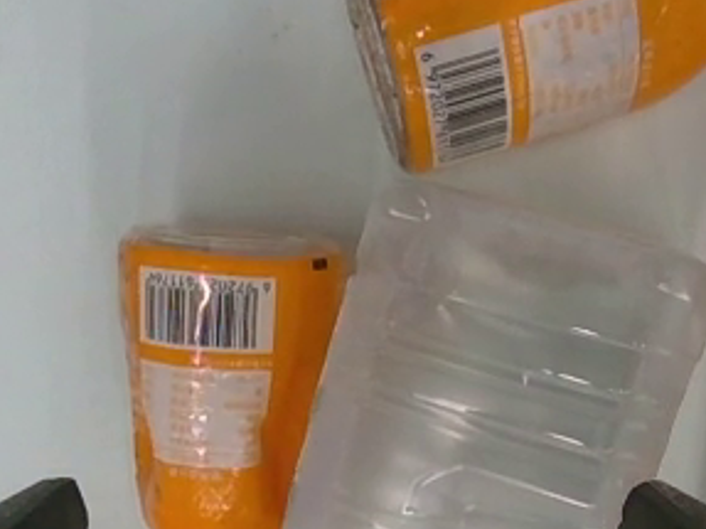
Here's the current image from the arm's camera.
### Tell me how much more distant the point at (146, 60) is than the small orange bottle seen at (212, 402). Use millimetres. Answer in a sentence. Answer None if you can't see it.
Depth difference is 70 mm.

